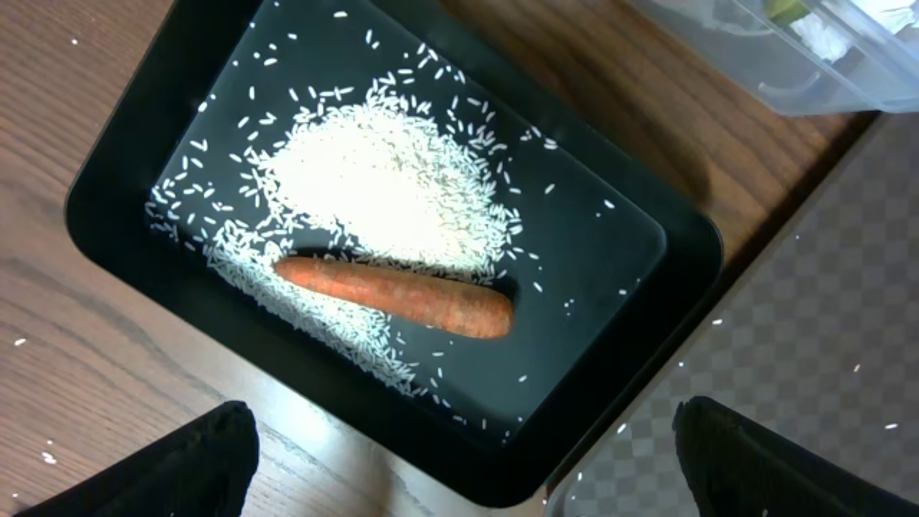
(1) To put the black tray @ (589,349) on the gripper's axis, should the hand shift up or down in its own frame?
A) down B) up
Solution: A
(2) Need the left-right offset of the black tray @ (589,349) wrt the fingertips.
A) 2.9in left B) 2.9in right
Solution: B
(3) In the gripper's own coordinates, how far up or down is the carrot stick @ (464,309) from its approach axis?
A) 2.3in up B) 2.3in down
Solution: B
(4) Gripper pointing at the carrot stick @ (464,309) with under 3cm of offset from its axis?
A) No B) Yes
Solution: A
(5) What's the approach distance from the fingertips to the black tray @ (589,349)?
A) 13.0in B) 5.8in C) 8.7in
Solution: B
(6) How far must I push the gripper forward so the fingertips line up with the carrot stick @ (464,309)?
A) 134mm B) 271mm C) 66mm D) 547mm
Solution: A
